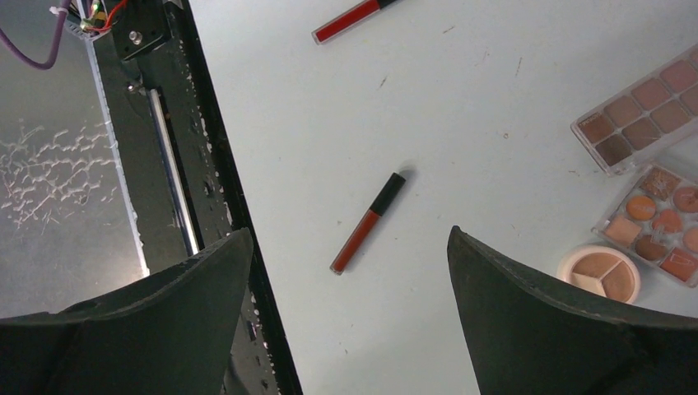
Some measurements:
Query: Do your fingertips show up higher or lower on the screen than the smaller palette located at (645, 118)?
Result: Lower.
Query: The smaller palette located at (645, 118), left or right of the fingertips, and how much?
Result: Right by 21.9 cm.
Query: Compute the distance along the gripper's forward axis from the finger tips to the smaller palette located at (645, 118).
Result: Approx. 12.7 cm.
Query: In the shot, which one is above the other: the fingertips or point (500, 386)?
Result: The fingertips.
